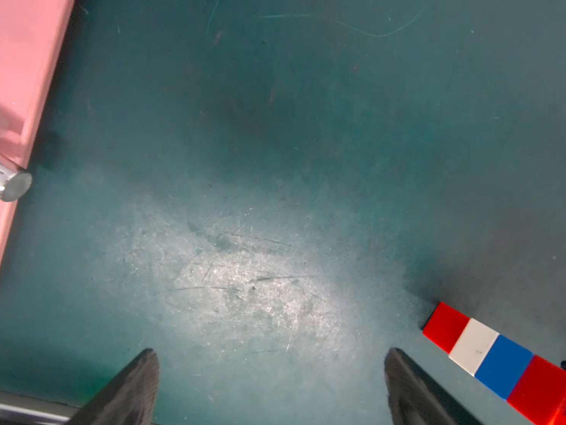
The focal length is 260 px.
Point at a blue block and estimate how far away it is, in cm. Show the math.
Location: (503, 366)
Edges: (490, 388), (517, 344)
Size in pixels = sqrt((517 - 490)^2 + (388 - 344)^2) = 52 px
True size ≈ 3.2 cm
Depth = focal length * true size / size in pixels = 260 * 3.2 / 52 = 16.0 cm
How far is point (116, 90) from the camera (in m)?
0.146
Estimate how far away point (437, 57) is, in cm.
17.1
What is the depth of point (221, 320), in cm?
19.1
